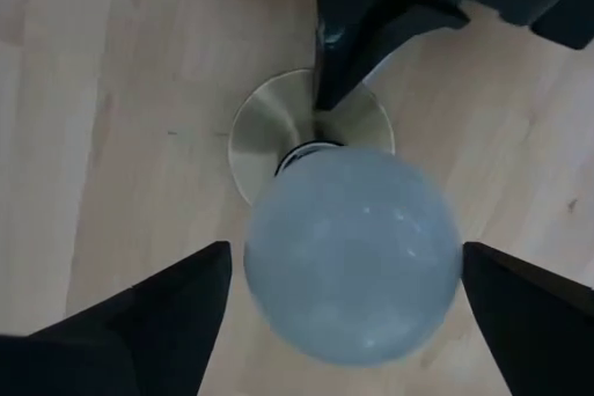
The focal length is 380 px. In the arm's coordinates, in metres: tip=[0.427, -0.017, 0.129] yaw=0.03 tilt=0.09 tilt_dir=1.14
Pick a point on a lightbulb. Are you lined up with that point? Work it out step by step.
Lightbulb: pixel (354, 247)
Where the gripper would land: (345, 253)
Gap right in the picture ≈ 0.000 m
Gap up in the picture ≈ 0.006 m
Picture right, in the arm's axes = (cos(yaw), sin(yaw)) = (cos(0.03), sin(0.03)) = (1.000, 0.030)
Picture up, in the arm's axes = (-sin(yaw), cos(yaw)) = (-0.030, 1.000)
Move = gap right * picture right + gap up * picture up = 0.000 * (1.000, 0.030) + 0.006 * (-0.030, 1.000) = (0.000, 0.006) m
Goal = tip + move = (0.427, -0.017) + (0.000, 0.006) = (0.427, -0.011) m
Distance to move = sqrt(0.000^2 + 0.006^2) = 0.006 m
Lined up (within 0.02 m)? 0.006 < 0.02, so yes
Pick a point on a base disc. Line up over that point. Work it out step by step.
Base disc: pixel (277, 124)
Where the gripper would land: (345, 253)
Gap right in the picture ≈ -0.025 m
Gap up in the picture ≈ 0.024 m
Picture right, in the arm's axes = (cos(yaw), sin(yaw)) = (cos(0.03), sin(0.03)) = (1.000, 0.030)
Picture up, in the arm's axes = (-sin(yaw), cos(yaw)) = (-0.030, 1.000)
Move = gap right * picture right + gap up * picture up = -0.025 * (1.000, 0.030) + 0.024 * (-0.030, 1.000) = (-0.026, 0.023) m
Goal = tip + move = (0.427, -0.017) + (-0.026, 0.023) = (0.401, 0.006) m
Distance to move = sqrt((-0.026)^2 + 0.023^2) = 0.035 m
Already lined up (within 0.02 m)? 0.035 >= 0.02, so no
